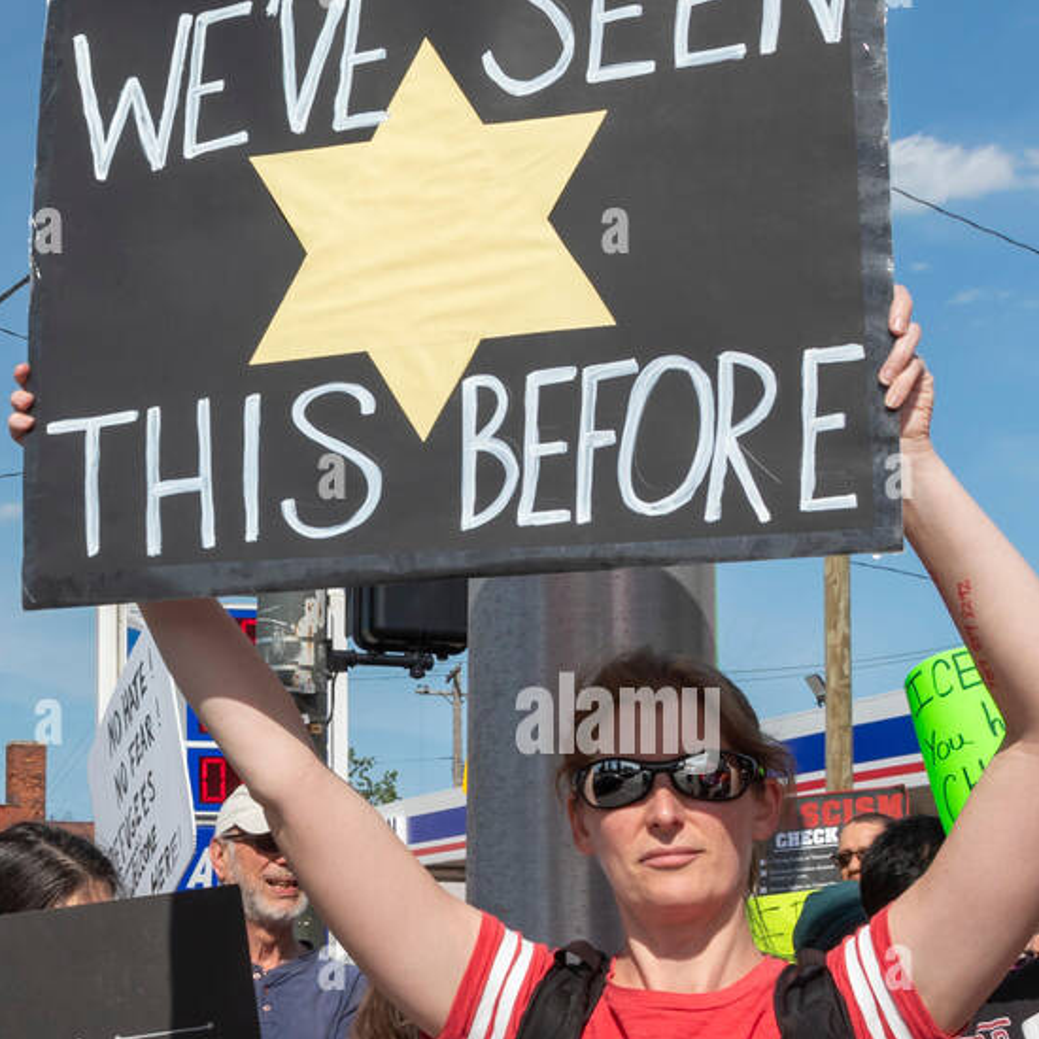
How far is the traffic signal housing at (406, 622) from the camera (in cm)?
551.2
